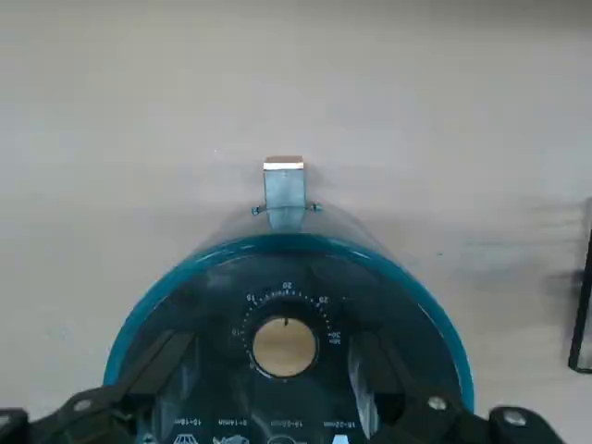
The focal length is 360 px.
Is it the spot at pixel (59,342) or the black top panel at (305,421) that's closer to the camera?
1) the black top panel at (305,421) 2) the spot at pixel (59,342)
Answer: 1
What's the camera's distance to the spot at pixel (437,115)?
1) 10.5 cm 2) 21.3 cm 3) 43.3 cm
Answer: 3
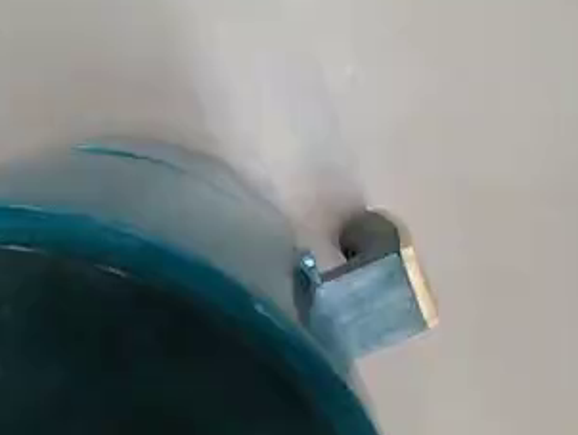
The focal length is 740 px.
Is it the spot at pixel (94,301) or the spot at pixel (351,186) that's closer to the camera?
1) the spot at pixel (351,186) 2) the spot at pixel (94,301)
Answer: 2
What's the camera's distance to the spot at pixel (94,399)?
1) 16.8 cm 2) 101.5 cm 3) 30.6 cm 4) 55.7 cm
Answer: 1
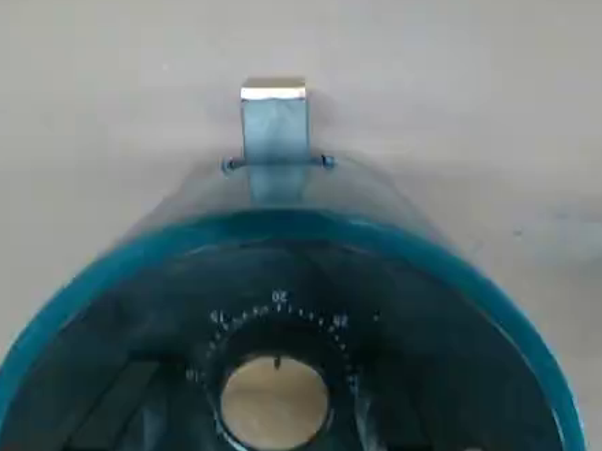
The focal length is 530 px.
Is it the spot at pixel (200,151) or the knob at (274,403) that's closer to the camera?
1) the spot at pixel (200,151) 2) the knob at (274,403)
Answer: 2
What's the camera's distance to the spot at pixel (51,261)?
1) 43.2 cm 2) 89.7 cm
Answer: 1
